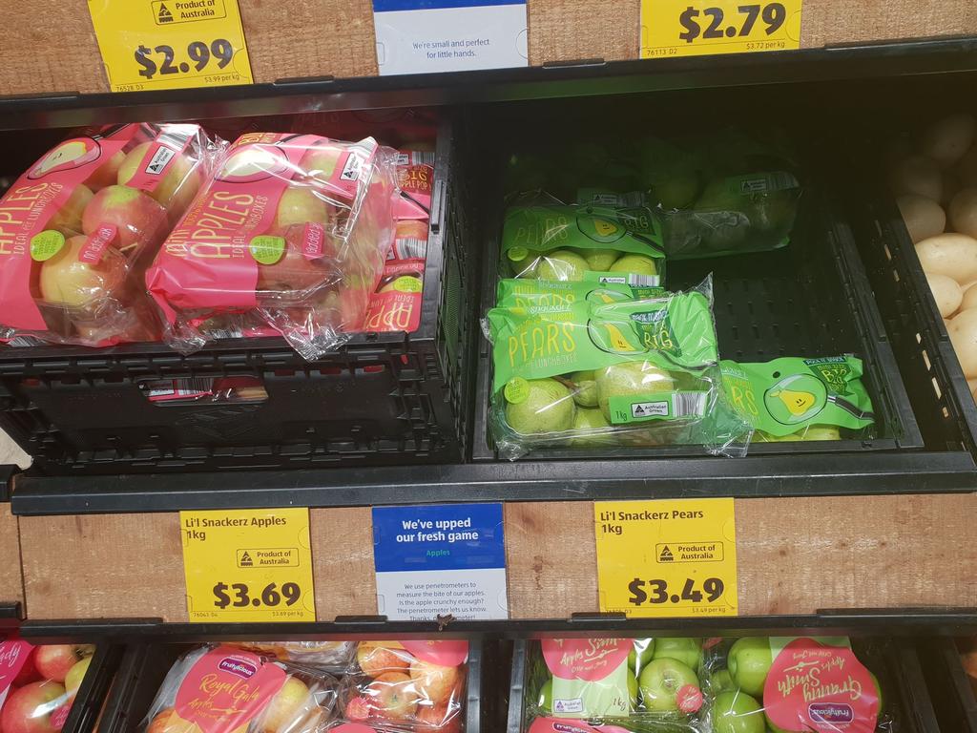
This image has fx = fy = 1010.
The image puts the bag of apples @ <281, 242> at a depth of 75.2 cm.
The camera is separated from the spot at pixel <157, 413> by 80.7 cm.
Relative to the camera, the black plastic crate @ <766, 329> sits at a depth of 100.8 cm.
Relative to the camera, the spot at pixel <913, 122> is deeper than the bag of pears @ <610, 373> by 23.7 cm.
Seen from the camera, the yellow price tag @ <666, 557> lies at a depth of 79.8 cm.
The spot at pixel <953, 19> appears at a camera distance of 69.8 cm.
